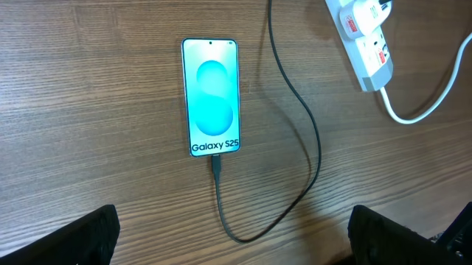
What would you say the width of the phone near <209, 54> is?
2.8 inches
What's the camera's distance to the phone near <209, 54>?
11.5 inches
